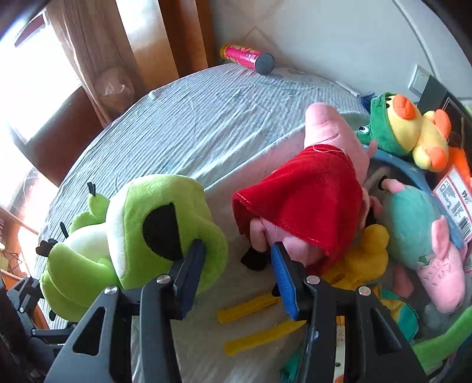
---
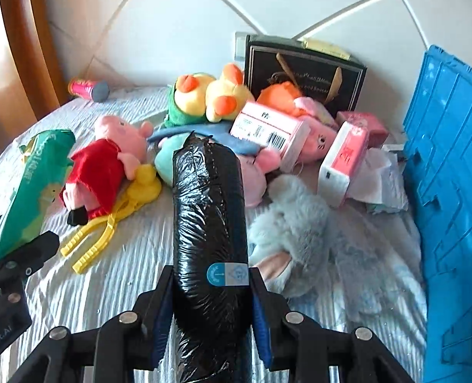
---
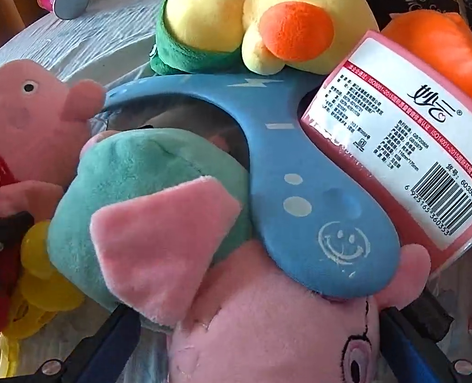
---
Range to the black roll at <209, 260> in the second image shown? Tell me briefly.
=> Somewhere near 4.0 inches.
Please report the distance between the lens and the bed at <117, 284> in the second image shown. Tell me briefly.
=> 10.4 inches.
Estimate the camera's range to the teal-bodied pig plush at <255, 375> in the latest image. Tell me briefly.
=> Around 2.3 inches.
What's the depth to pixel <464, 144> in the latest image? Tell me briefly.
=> Roughly 3.8 inches from the viewpoint.
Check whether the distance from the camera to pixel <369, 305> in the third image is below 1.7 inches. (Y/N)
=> N
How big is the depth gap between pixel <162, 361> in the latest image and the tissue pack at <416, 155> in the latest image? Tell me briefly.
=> It's 0.9 inches farther away.
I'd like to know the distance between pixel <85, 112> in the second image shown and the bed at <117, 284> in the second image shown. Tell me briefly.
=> That's roughly 21.4 inches.
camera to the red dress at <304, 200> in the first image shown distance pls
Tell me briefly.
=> 5.1 inches from the camera.
